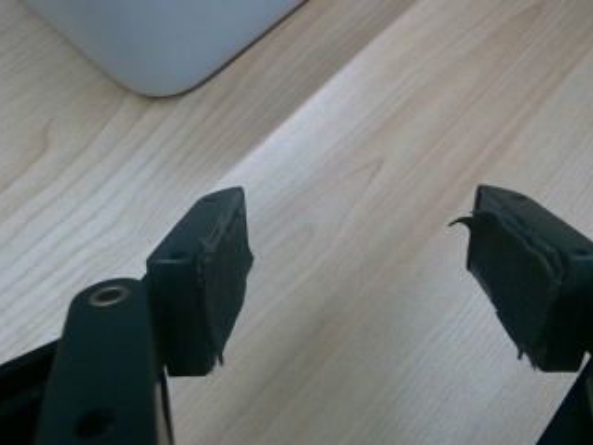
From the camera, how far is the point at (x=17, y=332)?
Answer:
roughly 0.172 meters
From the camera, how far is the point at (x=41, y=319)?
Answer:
roughly 0.173 meters
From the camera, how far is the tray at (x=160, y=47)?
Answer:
roughly 0.174 meters
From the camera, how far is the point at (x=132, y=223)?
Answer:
roughly 0.186 meters
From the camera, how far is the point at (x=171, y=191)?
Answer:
roughly 0.191 meters
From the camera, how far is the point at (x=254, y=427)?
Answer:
roughly 0.155 meters
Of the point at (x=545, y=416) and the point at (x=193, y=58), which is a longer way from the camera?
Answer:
the point at (x=193, y=58)
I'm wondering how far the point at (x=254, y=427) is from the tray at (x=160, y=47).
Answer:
roughly 0.159 meters
